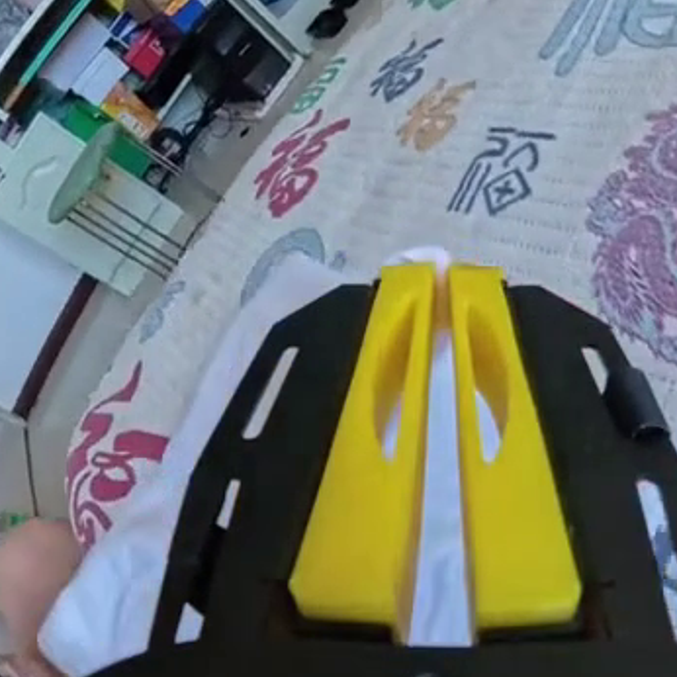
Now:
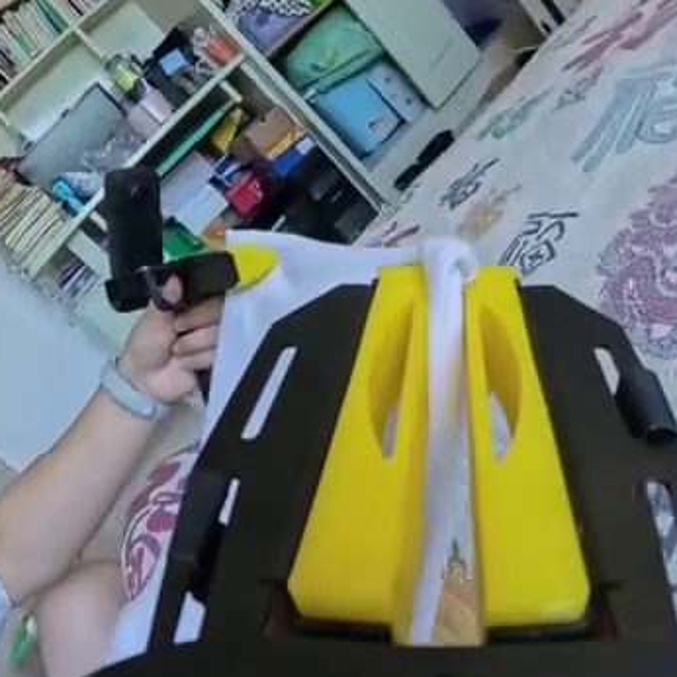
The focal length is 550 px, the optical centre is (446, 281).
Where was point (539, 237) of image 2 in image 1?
[506, 163]
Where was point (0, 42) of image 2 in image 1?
out of view
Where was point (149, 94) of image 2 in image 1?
out of view
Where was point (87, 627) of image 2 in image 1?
[52, 589]
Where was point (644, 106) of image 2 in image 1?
out of view
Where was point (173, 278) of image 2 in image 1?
moved
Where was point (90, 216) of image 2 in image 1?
out of view
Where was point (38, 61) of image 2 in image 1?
out of view
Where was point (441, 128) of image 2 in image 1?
out of view
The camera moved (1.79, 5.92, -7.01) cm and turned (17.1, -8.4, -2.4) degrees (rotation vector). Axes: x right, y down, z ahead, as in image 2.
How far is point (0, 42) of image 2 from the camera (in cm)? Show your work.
In image 1: out of view, so can't triangulate
Estimated depth ≈ 173.9 cm
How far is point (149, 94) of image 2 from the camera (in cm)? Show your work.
In image 1: out of view, so can't triangulate
Estimated depth ≈ 185.4 cm
